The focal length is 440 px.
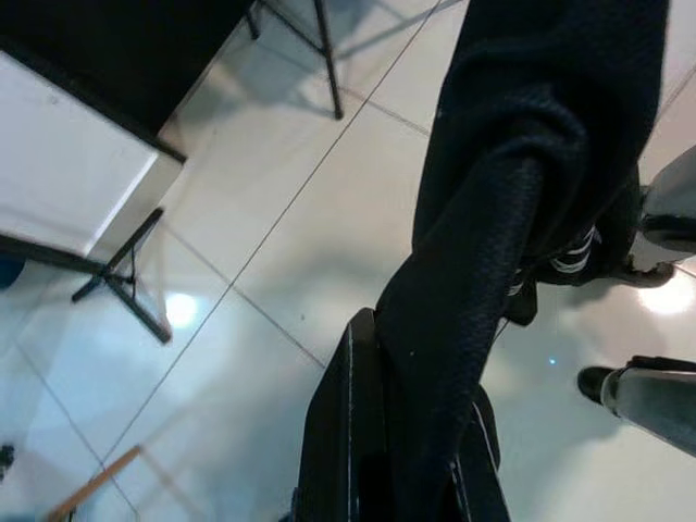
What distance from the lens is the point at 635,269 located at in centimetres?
74.3

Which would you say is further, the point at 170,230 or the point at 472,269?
the point at 170,230

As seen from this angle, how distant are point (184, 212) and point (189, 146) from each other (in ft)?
0.587

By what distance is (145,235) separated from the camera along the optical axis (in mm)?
1119

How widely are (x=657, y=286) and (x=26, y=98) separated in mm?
1192

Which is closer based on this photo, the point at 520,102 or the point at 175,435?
the point at 520,102

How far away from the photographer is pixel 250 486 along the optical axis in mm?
905

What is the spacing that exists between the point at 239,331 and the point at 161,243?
32.7cm

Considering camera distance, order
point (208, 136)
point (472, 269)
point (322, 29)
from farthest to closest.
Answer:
point (208, 136) > point (322, 29) > point (472, 269)

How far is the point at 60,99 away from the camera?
2.794 ft

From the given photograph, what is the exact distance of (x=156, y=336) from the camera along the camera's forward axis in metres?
1.017

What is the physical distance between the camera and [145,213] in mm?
1125

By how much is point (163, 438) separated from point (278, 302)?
0.402m

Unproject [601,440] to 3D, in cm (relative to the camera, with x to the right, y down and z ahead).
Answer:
(43.0, 31.0, 75.3)

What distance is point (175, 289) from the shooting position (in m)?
1.067

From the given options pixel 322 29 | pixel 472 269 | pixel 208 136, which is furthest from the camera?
pixel 208 136

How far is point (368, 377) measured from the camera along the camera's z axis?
0.074 meters

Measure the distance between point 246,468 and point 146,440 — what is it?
0.853ft

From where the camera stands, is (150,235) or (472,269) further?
(150,235)

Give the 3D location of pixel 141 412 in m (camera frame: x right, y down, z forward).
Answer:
(-0.485, 0.353, 1.019)

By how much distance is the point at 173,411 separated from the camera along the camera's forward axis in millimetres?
995

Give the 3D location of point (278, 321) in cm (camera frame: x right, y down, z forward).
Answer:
(-15.8, 13.3, 97.1)

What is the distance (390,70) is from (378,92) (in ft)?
0.216
